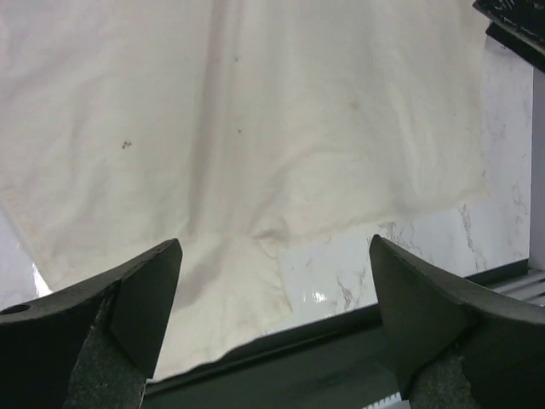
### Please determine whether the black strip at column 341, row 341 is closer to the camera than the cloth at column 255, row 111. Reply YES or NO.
NO

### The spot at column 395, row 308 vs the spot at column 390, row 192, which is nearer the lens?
the spot at column 395, row 308

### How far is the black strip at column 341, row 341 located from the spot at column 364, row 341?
approximately 4.3 cm

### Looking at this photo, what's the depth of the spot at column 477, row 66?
approximately 54.0 cm

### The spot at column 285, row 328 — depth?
approximately 41.3 cm

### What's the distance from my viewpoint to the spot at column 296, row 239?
approximately 41.1 cm

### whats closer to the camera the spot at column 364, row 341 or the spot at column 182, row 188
the spot at column 182, row 188

